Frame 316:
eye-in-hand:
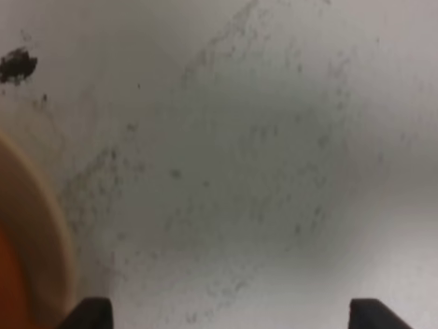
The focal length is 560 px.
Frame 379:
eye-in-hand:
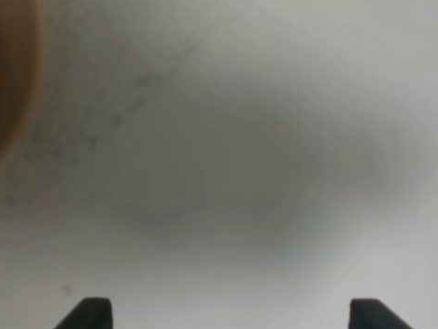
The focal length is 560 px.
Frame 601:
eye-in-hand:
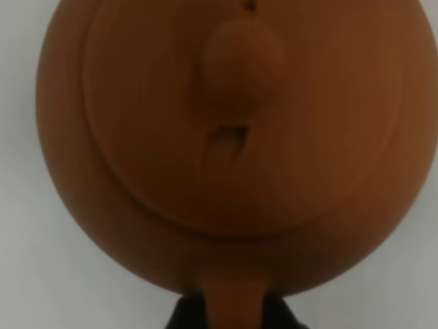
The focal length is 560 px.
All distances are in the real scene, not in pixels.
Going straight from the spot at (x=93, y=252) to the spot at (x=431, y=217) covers 14cm.
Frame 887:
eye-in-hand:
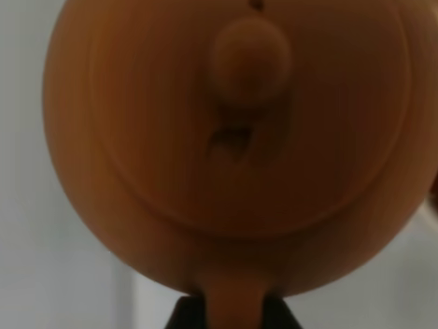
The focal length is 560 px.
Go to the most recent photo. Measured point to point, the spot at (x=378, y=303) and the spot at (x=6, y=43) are 26cm apart.
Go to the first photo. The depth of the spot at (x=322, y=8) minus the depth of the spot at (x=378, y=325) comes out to 6cm.
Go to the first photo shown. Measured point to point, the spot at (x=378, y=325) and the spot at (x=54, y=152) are 11cm apart.
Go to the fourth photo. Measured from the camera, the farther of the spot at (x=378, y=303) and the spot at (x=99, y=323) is the spot at (x=99, y=323).
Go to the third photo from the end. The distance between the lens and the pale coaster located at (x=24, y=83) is 19cm.
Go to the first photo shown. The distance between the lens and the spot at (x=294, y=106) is 17cm.
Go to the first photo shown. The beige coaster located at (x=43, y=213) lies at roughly 18cm from the camera.
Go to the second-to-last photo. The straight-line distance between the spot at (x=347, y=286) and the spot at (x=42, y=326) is 15cm.
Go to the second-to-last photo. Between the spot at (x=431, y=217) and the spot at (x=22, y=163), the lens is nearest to the spot at (x=431, y=217).
